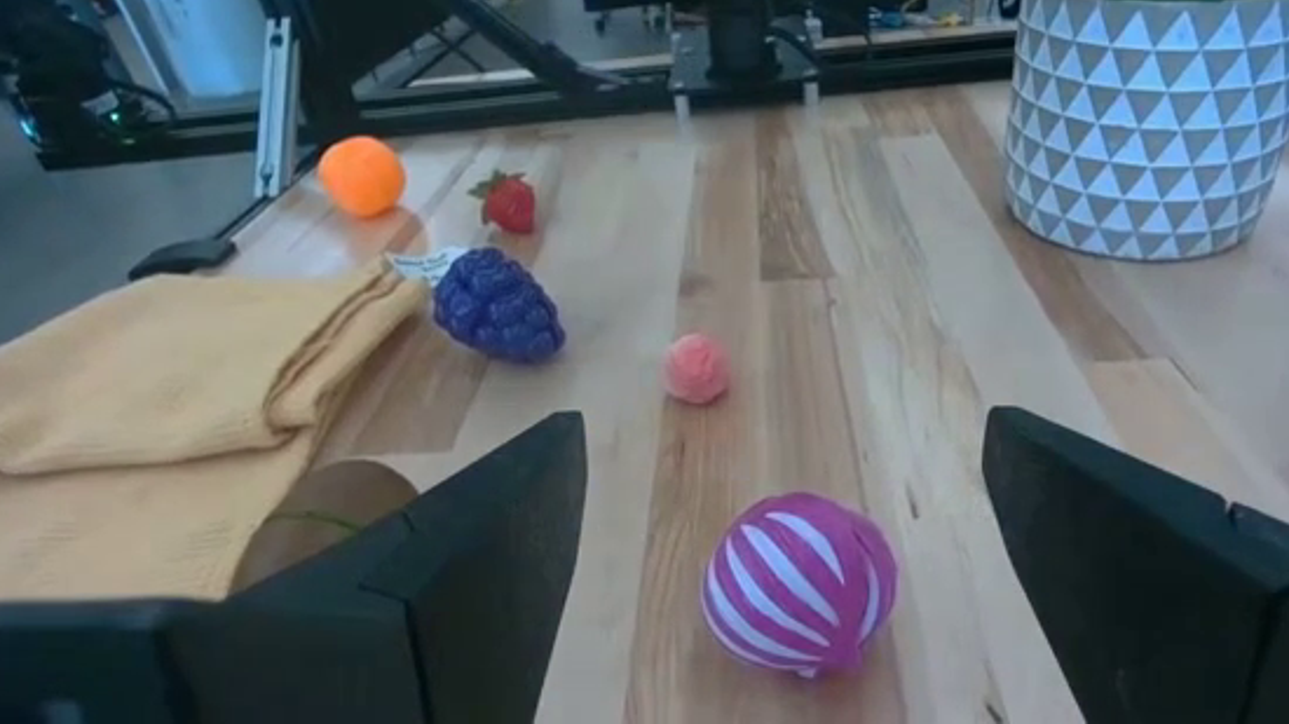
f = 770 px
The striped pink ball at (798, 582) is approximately 5 centimetres in width.
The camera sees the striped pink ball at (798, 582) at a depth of 20 centimetres.
